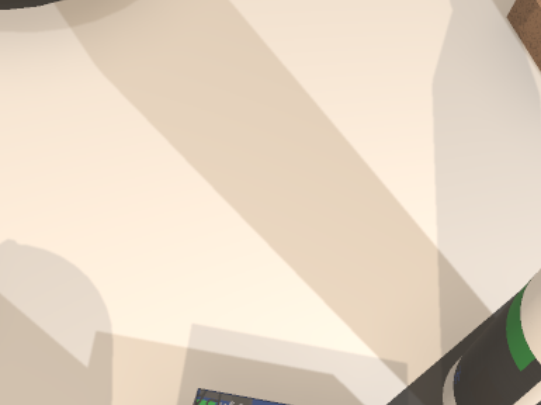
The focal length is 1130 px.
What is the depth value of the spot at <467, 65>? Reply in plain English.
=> Seen from the camera, the spot at <467, 65> lies at a depth of 53.6 cm.
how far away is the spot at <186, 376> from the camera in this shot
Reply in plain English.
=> Measured from the camera, the spot at <186, 376> is 44.6 cm away.
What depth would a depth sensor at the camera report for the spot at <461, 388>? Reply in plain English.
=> The z-distance from the camera to the spot at <461, 388> is 43.5 cm.
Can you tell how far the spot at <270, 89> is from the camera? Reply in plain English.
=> The spot at <270, 89> sits 51.3 cm from the camera.
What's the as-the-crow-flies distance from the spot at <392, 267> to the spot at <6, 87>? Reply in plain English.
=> In the real scene, the spot at <392, 267> and the spot at <6, 87> are separated by 18.5 cm, point to point.
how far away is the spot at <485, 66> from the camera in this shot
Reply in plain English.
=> The camera sees the spot at <485, 66> at a depth of 53.7 cm.
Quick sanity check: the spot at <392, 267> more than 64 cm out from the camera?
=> No
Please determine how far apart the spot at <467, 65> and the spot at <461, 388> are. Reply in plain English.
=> As the crow flies, the spot at <467, 65> to the spot at <461, 388> is 17.2 cm.
